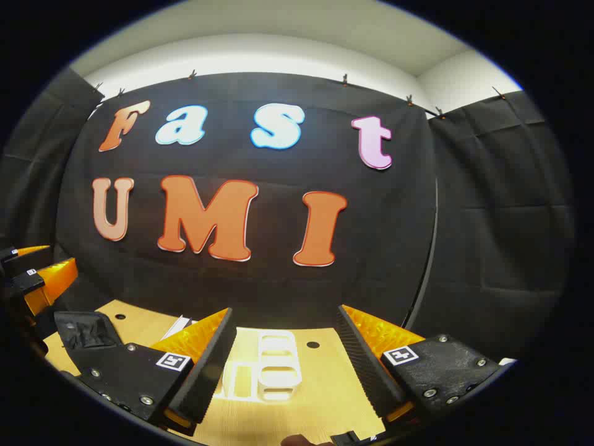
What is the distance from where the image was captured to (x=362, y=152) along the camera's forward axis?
0.720m

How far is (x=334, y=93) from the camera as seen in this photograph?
2.422 feet

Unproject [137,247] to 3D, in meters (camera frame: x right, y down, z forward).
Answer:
(-0.645, 0.109, 0.611)

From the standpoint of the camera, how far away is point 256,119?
67.5 cm

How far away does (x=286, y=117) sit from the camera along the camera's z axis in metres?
0.693

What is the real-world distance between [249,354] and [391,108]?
4.375 ft

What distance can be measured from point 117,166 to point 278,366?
40.15 inches

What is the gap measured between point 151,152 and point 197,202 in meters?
0.343

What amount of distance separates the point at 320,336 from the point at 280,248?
0.467 m

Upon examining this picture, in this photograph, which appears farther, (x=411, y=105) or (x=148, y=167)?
(x=411, y=105)

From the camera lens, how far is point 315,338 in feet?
2.276

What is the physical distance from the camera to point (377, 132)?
736 millimetres

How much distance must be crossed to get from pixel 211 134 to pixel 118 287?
891 millimetres

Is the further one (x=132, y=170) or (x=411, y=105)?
(x=411, y=105)

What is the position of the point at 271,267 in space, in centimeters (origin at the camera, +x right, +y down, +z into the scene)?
(-8.9, 18.4, 69.9)

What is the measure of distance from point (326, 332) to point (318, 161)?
793 mm

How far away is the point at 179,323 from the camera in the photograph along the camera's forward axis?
0.447 m

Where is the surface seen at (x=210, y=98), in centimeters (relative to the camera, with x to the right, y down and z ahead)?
(-36.0, -63.1, 65.2)

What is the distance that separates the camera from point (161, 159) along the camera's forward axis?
60.9 cm

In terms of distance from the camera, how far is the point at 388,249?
30.02 inches
